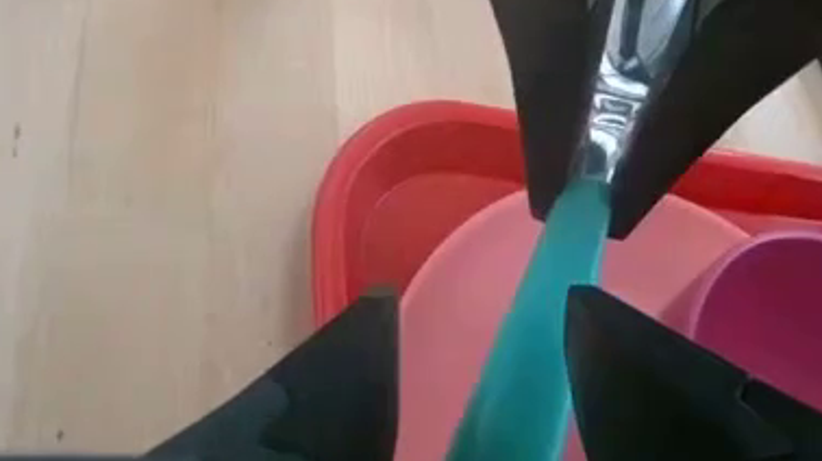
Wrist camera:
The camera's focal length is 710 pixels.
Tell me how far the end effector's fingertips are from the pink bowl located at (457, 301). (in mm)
124 mm.
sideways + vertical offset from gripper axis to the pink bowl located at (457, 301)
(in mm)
5 mm to the right, then 52 mm down.
